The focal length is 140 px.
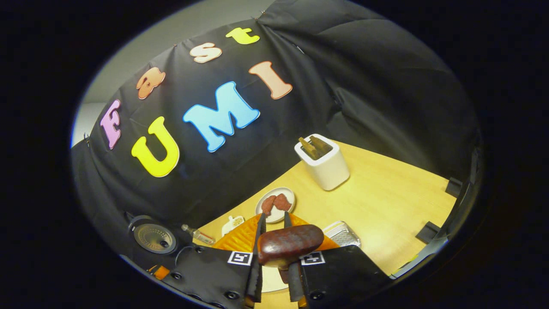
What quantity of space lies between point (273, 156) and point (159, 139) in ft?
2.367

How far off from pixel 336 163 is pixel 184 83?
0.946 metres

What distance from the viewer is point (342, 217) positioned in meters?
0.371

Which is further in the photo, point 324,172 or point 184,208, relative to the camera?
point 184,208

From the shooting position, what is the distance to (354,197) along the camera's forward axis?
0.406 m

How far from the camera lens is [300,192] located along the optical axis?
59.4 cm

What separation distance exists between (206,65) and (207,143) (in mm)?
586

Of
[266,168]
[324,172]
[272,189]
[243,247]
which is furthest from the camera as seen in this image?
[266,168]

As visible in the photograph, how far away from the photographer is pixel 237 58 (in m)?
0.660

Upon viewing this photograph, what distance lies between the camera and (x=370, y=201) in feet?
1.143

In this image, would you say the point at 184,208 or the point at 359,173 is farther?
the point at 184,208

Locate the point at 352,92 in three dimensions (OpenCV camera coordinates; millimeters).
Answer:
(503, -487, 713)

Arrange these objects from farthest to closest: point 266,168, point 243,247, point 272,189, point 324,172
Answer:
point 266,168 > point 272,189 > point 324,172 > point 243,247

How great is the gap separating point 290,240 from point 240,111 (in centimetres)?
78.5

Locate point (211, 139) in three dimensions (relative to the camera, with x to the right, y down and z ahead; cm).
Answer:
(-35.9, -11.4, 70.7)

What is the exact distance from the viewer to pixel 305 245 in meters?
0.060

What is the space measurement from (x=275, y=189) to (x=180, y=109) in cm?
74.3

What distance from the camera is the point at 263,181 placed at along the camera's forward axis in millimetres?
842

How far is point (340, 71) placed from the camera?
0.652 meters

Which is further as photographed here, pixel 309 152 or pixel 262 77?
pixel 262 77

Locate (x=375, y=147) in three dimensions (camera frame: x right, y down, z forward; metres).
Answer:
(0.704, -0.079, 0.786)

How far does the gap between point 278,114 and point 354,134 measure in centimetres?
57.8

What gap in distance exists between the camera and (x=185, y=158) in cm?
67.0
